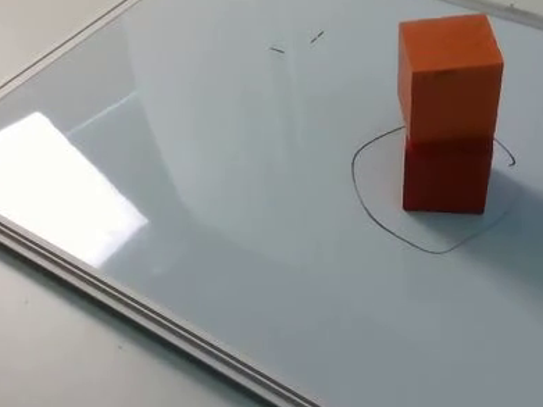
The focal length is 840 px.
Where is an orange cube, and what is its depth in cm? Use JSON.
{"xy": [452, 72], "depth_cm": 45.3}
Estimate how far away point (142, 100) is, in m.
0.633
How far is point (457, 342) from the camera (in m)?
0.460
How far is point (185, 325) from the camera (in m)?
0.487
